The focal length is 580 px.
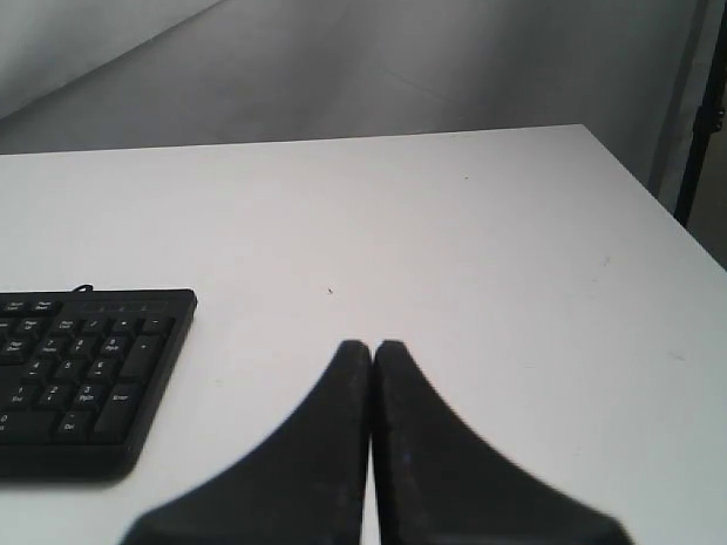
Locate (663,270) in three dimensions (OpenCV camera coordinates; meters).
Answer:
(0.216, -0.002, 0.421)

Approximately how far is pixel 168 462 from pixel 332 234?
0.230 metres

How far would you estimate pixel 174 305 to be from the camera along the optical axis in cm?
38.5

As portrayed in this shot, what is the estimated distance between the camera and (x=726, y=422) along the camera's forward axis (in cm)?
31.0

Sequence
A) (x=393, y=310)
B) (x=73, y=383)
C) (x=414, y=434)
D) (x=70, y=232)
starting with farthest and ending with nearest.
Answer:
(x=70, y=232), (x=393, y=310), (x=73, y=383), (x=414, y=434)

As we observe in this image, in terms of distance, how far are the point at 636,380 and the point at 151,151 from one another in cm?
52.9

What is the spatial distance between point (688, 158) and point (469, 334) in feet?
1.916

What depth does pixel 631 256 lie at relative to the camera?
0.437m

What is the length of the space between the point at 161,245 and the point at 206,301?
0.308 feet

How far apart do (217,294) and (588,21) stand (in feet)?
2.106

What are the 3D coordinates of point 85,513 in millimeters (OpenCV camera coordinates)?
(-132, 115, 282)

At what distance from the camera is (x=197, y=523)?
0.055m

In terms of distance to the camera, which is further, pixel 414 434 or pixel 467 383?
pixel 467 383

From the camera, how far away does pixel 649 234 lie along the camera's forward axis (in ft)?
1.510

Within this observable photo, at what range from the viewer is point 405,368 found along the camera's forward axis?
0.334 feet

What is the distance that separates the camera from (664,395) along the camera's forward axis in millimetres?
327

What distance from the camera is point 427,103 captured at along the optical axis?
834 millimetres

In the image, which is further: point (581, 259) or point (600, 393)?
point (581, 259)

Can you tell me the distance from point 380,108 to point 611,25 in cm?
32.8

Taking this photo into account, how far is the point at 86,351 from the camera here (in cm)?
34.8

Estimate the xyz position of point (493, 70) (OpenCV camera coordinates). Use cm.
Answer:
(18.2, -28.4, 80.6)

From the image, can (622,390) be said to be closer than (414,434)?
No

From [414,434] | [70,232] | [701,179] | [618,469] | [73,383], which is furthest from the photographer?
[701,179]
